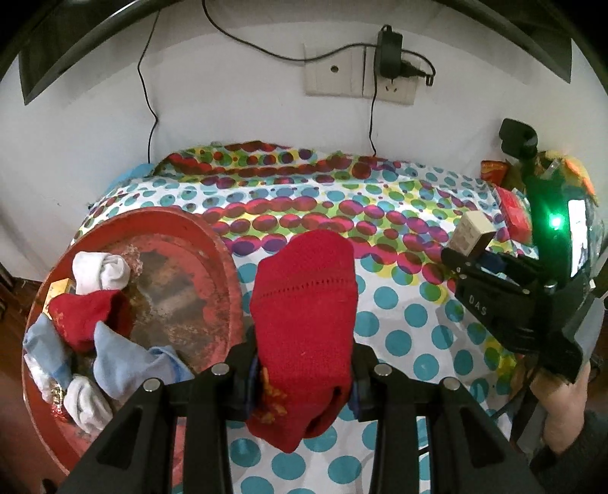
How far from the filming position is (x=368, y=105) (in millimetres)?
287

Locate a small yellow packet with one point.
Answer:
[59,288]

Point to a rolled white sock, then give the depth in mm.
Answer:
(101, 272), 180 mm

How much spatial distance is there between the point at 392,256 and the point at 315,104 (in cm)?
24.9

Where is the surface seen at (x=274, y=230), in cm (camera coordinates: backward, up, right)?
(-26.4, 3.6, -2.9)

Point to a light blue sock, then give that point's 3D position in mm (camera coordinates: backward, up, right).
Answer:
(125, 364), at (-113, -69, -117)

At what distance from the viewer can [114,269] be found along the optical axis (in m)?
0.19

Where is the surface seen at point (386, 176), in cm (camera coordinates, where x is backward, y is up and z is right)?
(-31.7, 12.9, 13.0)

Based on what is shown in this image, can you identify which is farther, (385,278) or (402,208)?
(402,208)

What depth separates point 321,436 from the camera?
13.5cm

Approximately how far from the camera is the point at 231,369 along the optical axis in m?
0.07

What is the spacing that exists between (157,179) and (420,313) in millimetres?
417

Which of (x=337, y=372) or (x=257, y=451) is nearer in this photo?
(x=337, y=372)

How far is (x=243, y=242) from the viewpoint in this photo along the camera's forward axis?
0.25 meters

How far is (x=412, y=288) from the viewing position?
210 millimetres

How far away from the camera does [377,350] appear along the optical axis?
6.93 inches

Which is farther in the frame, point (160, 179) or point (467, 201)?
point (160, 179)

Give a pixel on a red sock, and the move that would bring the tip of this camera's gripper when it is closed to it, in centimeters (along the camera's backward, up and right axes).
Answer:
(304, 304), offset (5.0, 2.0, 0.2)

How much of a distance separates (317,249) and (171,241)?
236mm

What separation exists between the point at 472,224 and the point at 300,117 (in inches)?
11.20

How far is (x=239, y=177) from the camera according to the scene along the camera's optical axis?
0.34 m
